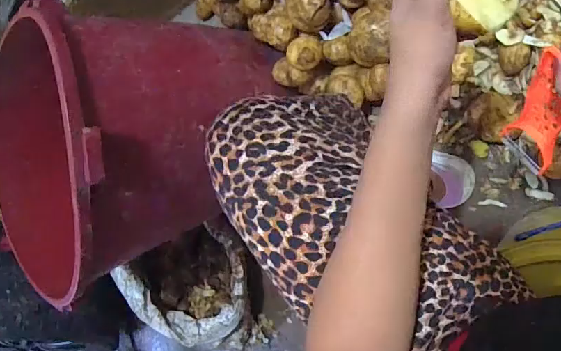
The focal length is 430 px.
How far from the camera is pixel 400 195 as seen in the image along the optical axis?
29.2 centimetres

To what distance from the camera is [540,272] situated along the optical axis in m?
0.40

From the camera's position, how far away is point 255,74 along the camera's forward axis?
2.454ft

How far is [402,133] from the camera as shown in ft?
0.94

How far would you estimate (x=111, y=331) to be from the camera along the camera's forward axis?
1.27m

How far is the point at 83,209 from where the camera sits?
1.518 ft

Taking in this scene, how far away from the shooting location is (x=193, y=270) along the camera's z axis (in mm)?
1049

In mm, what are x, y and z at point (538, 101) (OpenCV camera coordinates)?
(206, -69, 308)

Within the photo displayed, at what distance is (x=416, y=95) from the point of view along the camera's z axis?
0.28m

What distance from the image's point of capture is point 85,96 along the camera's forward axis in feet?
1.54

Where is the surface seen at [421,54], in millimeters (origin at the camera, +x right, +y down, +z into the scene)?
(89, -83, 271)
